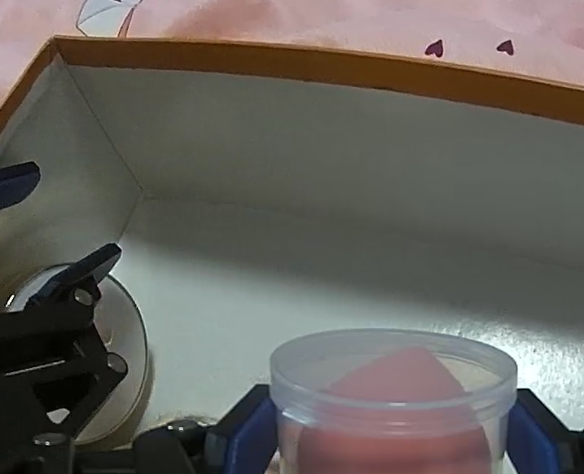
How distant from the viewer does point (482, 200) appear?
24.2 centimetres

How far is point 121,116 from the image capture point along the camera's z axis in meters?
0.274

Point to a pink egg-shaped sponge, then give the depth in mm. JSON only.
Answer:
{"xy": [392, 470], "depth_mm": 104}

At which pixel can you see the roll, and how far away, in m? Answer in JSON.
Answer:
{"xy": [132, 335], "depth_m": 0.255}

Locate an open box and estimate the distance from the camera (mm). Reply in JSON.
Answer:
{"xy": [421, 71], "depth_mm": 194}

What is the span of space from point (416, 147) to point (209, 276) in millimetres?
122

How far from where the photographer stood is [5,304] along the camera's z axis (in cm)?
24.6

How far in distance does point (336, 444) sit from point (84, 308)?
0.377 feet

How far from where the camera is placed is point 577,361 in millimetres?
239

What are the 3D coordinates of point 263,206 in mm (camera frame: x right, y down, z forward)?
(-14, -15, 306)

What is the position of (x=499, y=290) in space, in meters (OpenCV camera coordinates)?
(0.093, 0.024, 0.263)

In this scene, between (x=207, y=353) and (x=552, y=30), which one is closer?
(x=207, y=353)

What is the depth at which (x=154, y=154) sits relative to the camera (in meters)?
0.294

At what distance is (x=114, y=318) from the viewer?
25.5 cm

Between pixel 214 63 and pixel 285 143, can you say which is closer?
pixel 214 63

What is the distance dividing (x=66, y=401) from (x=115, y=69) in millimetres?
142

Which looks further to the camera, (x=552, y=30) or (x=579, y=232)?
(x=552, y=30)

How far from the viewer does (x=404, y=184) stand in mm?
251

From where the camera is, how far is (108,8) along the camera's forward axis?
0.435 m

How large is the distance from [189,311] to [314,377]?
0.178m
